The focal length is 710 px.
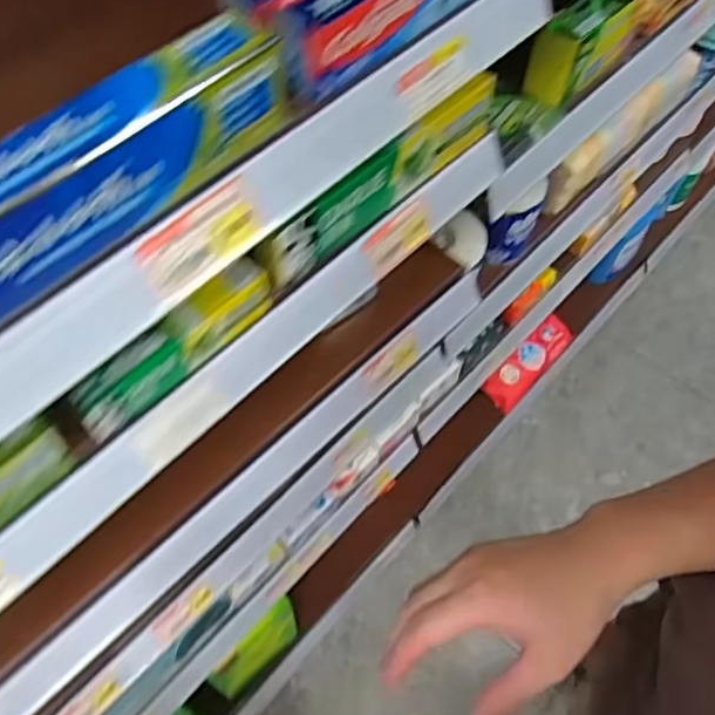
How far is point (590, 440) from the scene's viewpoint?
1.847m

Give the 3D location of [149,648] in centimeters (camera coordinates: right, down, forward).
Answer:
(-21.7, 30.3, 72.5)

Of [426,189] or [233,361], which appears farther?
[426,189]

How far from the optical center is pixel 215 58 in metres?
0.336

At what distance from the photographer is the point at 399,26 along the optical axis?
411 mm

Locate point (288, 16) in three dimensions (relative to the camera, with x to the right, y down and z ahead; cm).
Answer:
(-3.7, -18.0, 36.8)

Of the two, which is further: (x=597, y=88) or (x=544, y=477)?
(x=544, y=477)

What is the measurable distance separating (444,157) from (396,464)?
704mm

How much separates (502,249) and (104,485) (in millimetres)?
661

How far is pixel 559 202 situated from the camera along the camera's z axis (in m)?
1.022

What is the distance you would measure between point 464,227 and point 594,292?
42.42 inches

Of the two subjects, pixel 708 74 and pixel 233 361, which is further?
pixel 708 74

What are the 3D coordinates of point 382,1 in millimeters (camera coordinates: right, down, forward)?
(13, -193, 382)

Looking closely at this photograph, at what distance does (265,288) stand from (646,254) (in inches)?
65.55

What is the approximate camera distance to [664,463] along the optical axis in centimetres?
167.1

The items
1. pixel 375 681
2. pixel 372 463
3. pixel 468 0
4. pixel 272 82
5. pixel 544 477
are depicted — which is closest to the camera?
pixel 272 82

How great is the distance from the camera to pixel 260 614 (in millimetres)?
1068

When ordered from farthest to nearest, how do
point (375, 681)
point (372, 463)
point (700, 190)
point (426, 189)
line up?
1. point (700, 190)
2. point (375, 681)
3. point (372, 463)
4. point (426, 189)

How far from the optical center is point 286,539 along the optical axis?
1.013 m

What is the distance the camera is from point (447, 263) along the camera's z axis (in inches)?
30.19

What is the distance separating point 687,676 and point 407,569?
1227 mm

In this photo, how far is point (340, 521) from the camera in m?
1.146

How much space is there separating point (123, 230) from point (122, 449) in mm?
174
